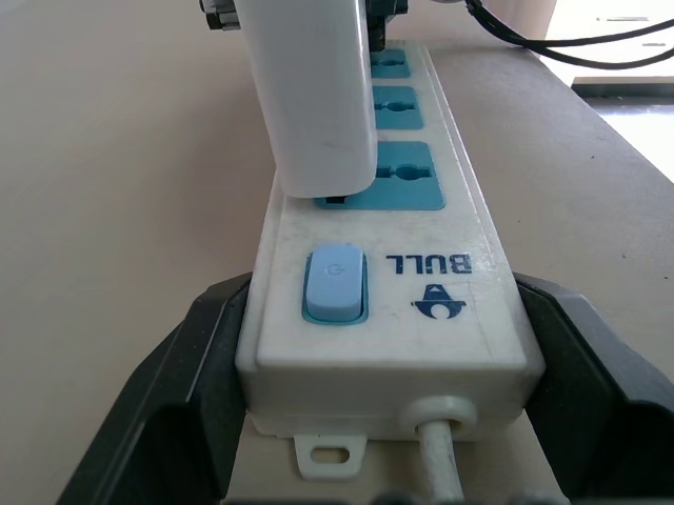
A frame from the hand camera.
Question: In standard pixel coordinates, does the blue switch have a smaller x-coordinate than the power strip?
A) no
B) yes
Answer: B

Question: Tap the blue switch on its right side, camera view. Does the blue switch end up closer or farther, relative to the power strip?
A) closer
B) farther
Answer: B

